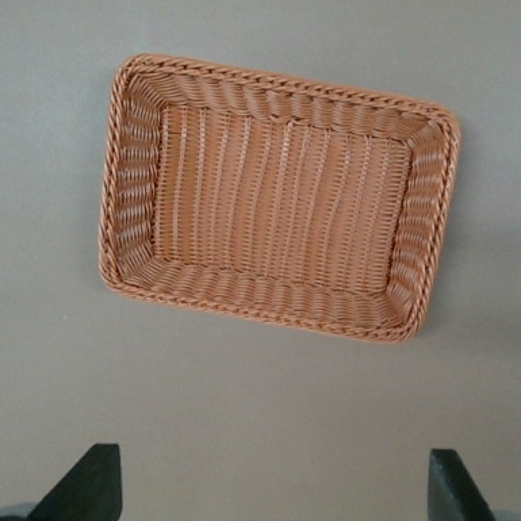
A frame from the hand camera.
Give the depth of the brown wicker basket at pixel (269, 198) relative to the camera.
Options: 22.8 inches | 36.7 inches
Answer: 22.8 inches
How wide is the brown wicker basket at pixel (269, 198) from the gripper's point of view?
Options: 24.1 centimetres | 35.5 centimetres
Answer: 24.1 centimetres
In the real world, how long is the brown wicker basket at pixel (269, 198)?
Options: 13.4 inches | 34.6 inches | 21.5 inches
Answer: 13.4 inches
